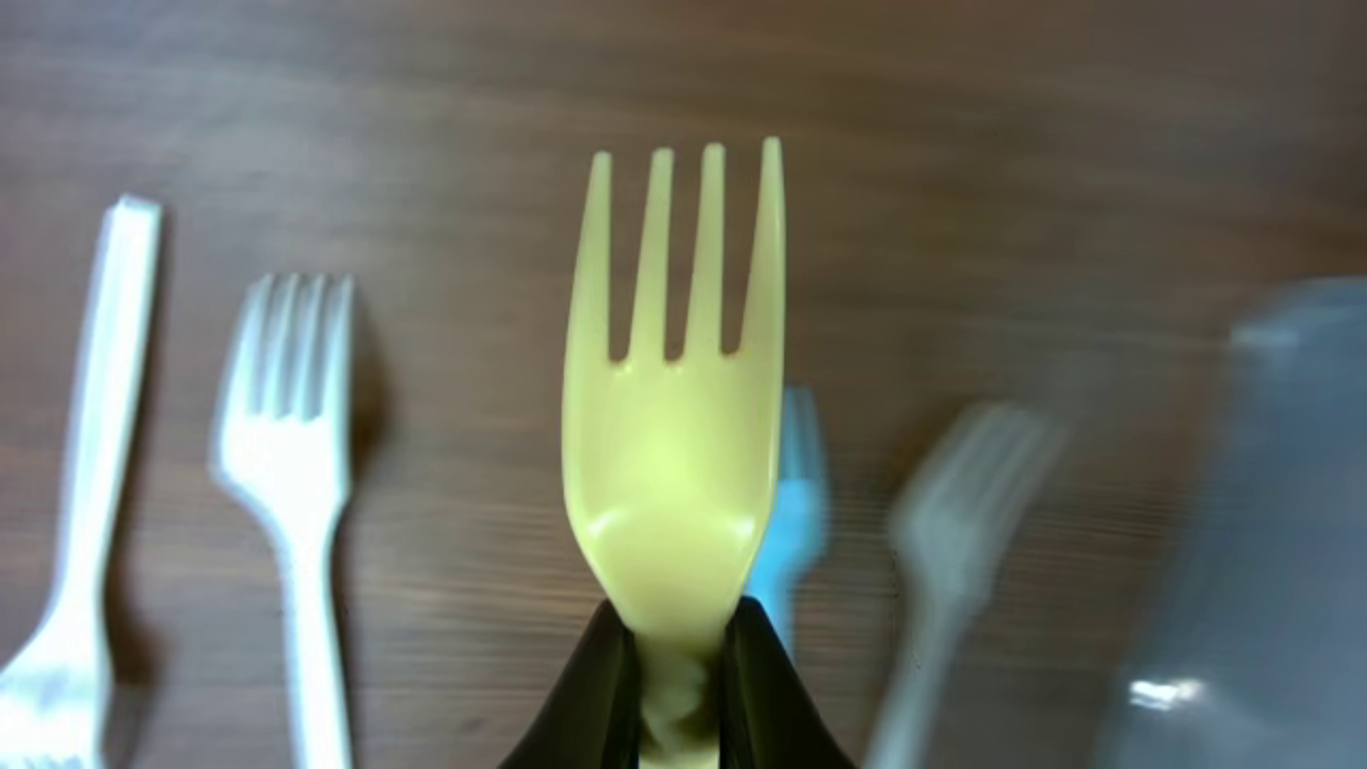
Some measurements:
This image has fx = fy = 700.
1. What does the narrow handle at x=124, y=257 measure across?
0.014 m.
